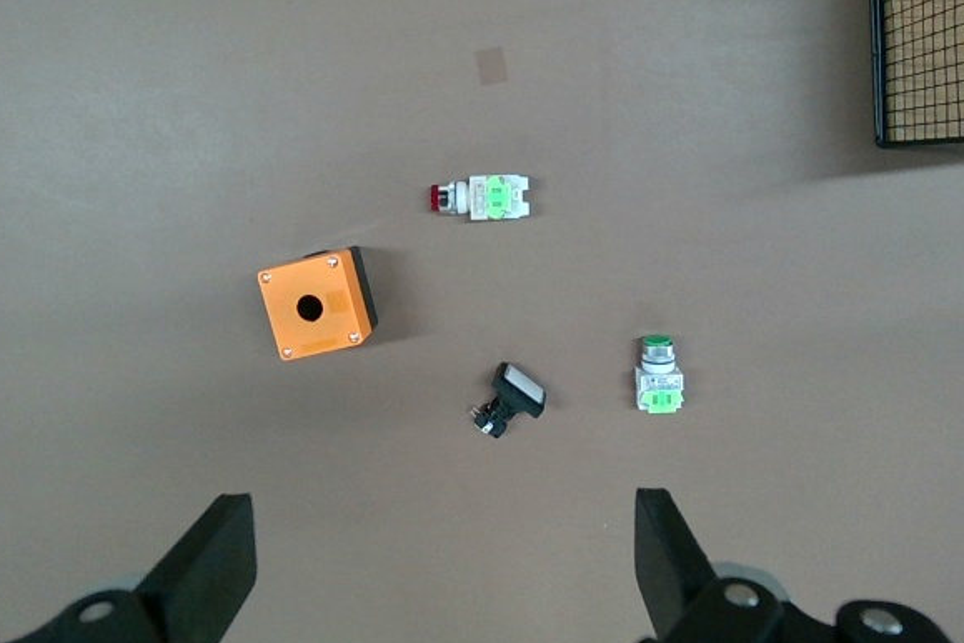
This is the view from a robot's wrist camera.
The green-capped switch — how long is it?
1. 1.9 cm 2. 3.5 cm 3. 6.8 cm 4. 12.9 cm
3.

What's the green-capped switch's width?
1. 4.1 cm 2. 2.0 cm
1.

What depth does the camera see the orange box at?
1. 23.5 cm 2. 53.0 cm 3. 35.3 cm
2.

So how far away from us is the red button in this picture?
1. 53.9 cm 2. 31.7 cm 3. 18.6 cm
1.

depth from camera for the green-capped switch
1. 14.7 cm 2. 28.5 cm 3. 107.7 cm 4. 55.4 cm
4.

